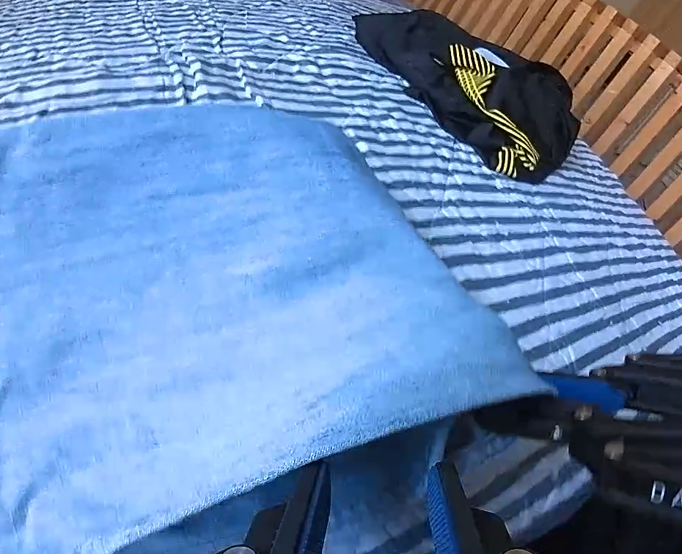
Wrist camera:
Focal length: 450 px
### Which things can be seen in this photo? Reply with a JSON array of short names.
["light-blue cloth", "striped bed cover", "black fabric item with yellow markings", "wooden slats", "gripper fingers", "black mechanical part with blue piece"]

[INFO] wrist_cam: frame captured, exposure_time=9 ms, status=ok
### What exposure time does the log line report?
The log line reports an exposure time of 9 ms.

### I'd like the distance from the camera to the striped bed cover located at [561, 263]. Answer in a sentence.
That's 0.385 meters.

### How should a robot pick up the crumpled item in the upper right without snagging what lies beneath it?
Pinch a raised fold and lift gently.

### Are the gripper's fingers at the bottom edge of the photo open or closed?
The gripper is open, with a gap between its fingers.

